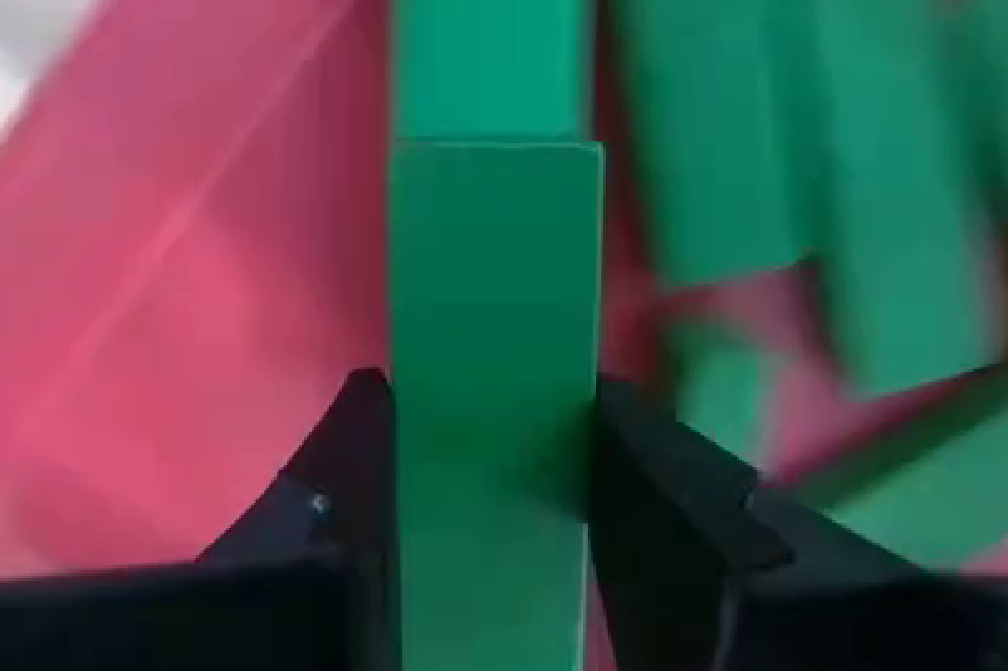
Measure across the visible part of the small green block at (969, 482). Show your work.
Physical size ≈ 2.6 cm
Edge pixels: (933, 413), (1001, 542)
Size in pixels = √((1001 - 933)² + (542 - 413)²) = 146 px
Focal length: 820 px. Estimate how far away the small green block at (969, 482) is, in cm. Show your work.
Depth = focal length · physical size / size in pixels = 820 · 2.6 / 146 = 14.6 cm
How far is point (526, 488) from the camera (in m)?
0.096
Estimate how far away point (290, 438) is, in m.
0.162
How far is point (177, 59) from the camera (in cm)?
14.6
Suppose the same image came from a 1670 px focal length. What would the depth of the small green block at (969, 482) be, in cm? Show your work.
Depth = focal length · physical size / size in pixels = 1670 · 2.6 / 146 = 29.7 cm
